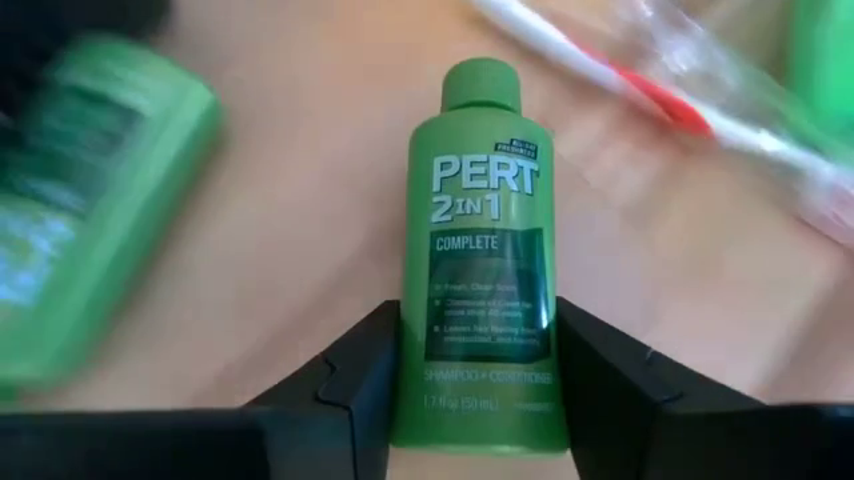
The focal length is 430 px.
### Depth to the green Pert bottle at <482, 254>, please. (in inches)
Roughly 3.5 in from the viewpoint.

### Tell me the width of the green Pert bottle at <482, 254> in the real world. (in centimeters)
roughly 3.3 cm

